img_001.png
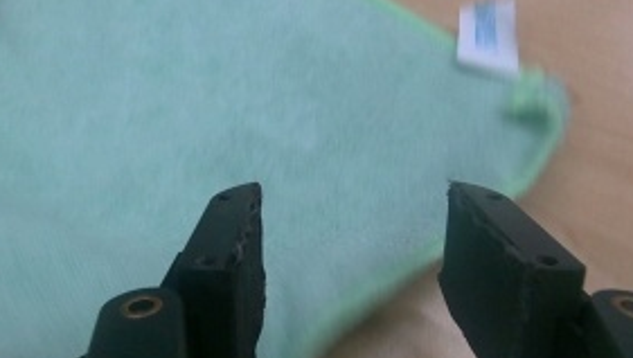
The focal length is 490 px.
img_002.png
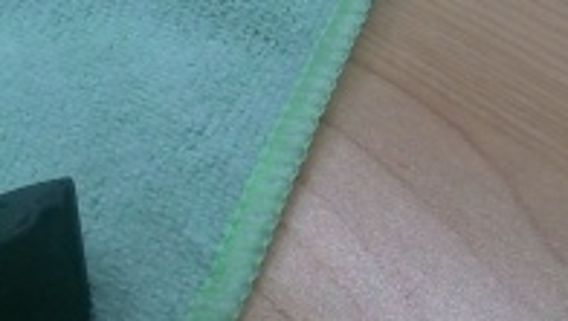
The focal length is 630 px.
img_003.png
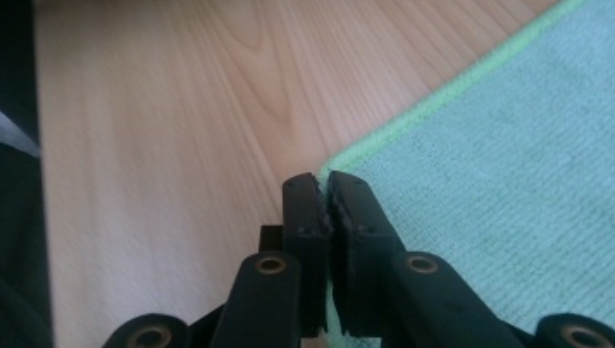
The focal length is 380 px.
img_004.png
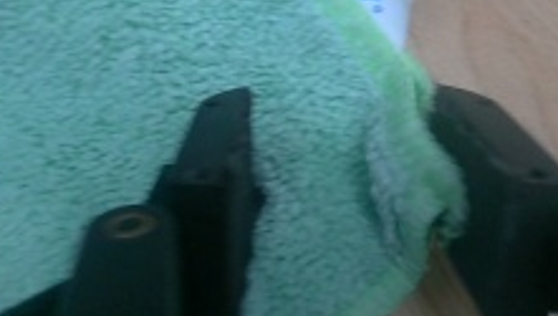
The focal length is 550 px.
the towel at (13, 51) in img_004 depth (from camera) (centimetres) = 10.4
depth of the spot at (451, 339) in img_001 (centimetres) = 14.5
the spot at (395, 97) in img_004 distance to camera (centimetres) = 9.2
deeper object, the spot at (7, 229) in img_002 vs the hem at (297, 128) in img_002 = hem at (297, 128) in img_002
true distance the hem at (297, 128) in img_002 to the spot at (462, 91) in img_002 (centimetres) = 3.1
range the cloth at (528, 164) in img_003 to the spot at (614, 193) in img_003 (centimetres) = 3.3
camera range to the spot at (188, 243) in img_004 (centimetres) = 7.4
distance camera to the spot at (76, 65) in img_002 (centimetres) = 10.5
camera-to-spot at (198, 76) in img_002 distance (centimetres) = 10.3
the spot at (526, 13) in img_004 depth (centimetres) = 11.8
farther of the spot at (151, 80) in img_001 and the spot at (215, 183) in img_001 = spot at (151, 80) in img_001
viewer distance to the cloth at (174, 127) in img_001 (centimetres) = 19.5
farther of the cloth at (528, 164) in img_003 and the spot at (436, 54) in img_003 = spot at (436, 54) in img_003
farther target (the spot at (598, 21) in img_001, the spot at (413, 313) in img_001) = spot at (598, 21) in img_001
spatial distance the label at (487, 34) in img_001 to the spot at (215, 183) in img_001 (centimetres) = 12.2
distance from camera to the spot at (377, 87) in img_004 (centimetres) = 9.4
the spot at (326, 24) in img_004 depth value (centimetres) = 10.0
